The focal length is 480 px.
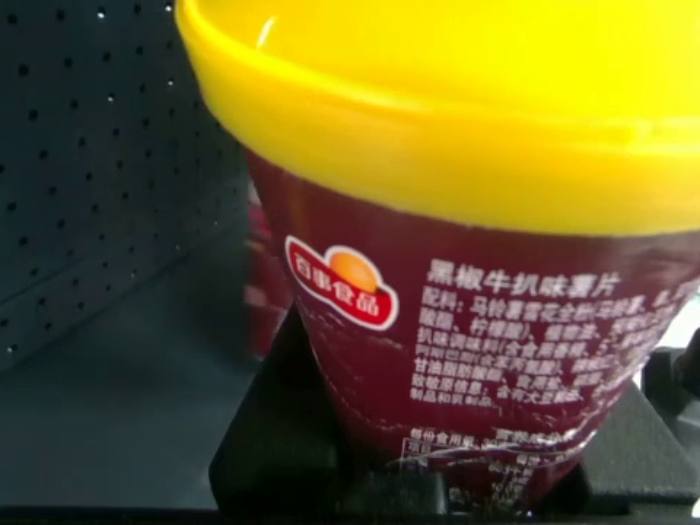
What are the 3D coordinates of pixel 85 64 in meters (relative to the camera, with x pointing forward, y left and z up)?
(0.287, 0.151, 0.114)

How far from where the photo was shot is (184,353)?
0.369 m

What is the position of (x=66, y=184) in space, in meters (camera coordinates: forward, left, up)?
(0.308, 0.174, 0.048)

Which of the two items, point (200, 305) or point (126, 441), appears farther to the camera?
point (200, 305)

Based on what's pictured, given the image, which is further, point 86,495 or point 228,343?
point 228,343

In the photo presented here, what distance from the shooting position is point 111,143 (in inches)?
12.77

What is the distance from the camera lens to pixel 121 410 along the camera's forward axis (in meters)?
0.321

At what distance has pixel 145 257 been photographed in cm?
39.4

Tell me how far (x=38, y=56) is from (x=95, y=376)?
19.9 centimetres

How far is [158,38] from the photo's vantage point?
321 mm

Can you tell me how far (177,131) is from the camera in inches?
14.61

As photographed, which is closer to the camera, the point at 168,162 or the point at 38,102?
the point at 38,102

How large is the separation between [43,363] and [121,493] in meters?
0.111

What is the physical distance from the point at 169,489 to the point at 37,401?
103 mm

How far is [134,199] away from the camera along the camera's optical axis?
1.184 feet

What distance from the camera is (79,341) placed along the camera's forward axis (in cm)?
35.2

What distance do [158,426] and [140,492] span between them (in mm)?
44

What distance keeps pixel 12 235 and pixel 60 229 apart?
2.9 cm

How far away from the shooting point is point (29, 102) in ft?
0.883

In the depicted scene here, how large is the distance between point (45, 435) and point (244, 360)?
0.429 ft

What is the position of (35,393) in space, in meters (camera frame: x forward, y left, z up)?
(0.317, 0.198, -0.083)
